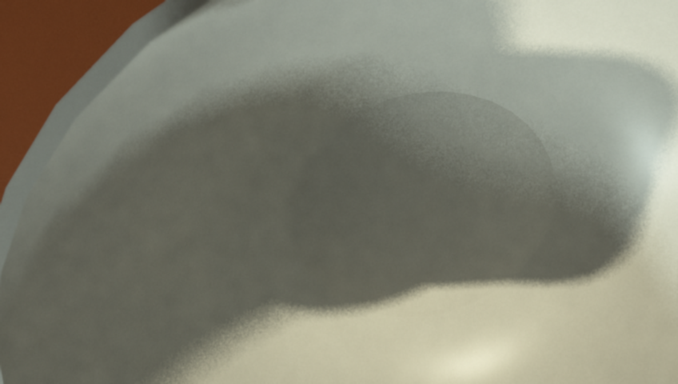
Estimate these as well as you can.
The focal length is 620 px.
[request] camera to the bowl at (x=355, y=199) distance pls
(Unit: metres) Format: JSON
[reply] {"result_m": 0.170}
[request] camera to point (x=208, y=314) distance pls
(Unit: metres) Format: JSON
[reply] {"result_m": 0.169}
[request] camera to point (x=222, y=377) distance pls
(Unit: metres) Format: JSON
[reply] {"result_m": 0.174}
[request] camera to point (x=228, y=258) distance pls
(Unit: metres) Format: JSON
[reply] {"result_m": 0.169}
[request] camera to point (x=418, y=287) distance pls
(Unit: metres) Format: JSON
[reply] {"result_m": 0.188}
[request] camera to point (x=209, y=287) distance pls
(Unit: metres) Format: JSON
[reply] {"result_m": 0.168}
[request] Please give distance of point (x=209, y=287) from the bowl at (x=355, y=199). (Unit: metres) Format: JSON
[reply] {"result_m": 0.046}
[request] Does point (x=479, y=268) or point (x=254, y=53) sit farther from the camera? Format: JSON
[reply] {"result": "point (x=479, y=268)"}
